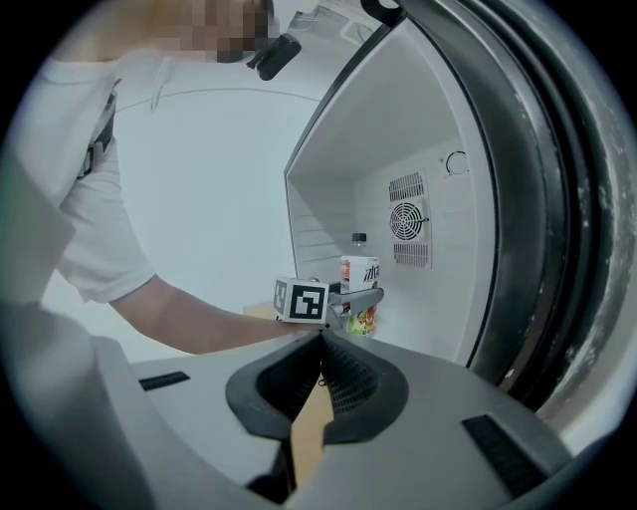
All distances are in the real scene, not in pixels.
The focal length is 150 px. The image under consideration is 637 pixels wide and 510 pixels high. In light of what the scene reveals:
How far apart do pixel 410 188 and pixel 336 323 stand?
299mm

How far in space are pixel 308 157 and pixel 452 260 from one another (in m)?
0.329

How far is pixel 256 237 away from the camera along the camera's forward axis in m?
0.807

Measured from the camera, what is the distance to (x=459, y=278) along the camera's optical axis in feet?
0.678

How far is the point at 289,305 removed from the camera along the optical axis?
0.689ft

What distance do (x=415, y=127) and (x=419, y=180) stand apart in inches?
4.41

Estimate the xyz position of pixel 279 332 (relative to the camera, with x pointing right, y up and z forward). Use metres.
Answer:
(-0.063, -0.120, 0.211)

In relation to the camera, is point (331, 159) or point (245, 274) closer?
point (331, 159)

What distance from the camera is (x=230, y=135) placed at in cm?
66.7

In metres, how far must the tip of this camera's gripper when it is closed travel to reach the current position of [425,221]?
0.282

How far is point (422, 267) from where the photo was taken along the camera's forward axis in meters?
0.278

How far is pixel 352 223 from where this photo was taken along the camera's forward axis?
17.28 inches

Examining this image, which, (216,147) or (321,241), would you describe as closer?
(321,241)

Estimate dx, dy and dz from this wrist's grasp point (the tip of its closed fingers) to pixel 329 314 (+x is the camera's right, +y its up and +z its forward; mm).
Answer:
(23, -45, 128)

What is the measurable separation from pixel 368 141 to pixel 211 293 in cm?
94.7

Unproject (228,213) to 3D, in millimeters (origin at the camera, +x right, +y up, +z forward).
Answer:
(-500, 220, 730)

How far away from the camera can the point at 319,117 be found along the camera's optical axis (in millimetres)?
159

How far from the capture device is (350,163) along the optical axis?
29.9 cm

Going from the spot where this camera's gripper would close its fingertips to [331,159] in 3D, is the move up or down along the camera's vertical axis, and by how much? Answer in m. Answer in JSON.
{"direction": "up", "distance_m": 0.247}

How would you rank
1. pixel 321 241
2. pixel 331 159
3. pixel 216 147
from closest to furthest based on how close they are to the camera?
pixel 331 159 → pixel 321 241 → pixel 216 147

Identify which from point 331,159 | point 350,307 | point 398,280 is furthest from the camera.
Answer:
point 398,280

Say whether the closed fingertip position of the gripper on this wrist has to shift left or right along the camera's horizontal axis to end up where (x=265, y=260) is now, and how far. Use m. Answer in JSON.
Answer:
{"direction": "left", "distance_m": 0.311}

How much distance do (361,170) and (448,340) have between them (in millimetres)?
430

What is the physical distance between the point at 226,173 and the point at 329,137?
0.776 m

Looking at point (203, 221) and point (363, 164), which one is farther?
point (203, 221)

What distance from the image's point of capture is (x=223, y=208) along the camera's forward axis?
0.715 meters

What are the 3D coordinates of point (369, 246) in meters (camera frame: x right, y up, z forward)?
(0.141, 0.021, 0.418)
